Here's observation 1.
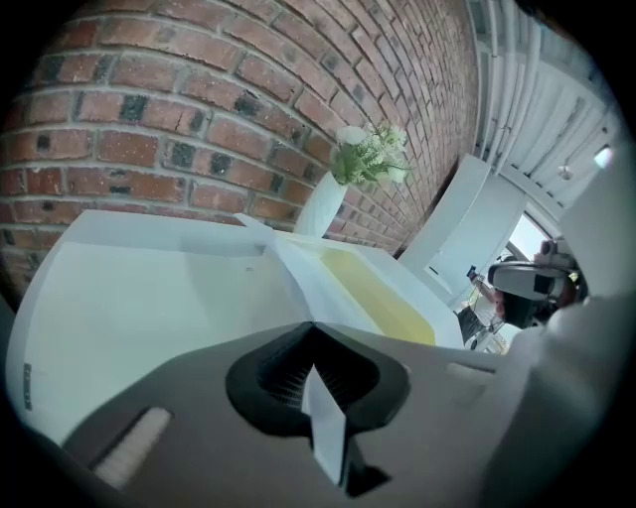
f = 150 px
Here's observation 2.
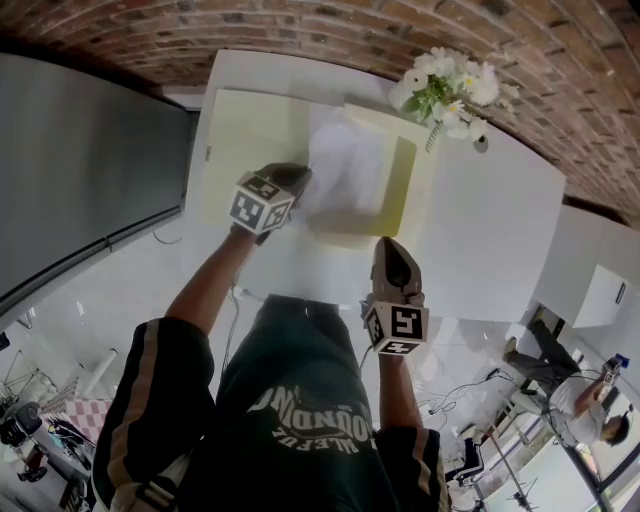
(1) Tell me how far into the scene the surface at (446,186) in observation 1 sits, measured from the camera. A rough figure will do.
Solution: 1244 mm
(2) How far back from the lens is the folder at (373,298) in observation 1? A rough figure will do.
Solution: 289 mm
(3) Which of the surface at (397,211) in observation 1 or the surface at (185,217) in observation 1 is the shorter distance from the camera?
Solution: The surface at (185,217) in observation 1
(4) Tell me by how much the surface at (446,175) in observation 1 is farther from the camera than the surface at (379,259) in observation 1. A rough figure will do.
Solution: 341 mm
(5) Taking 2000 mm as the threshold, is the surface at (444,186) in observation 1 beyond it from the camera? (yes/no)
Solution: No
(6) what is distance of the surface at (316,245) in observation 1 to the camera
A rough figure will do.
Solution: 299 mm
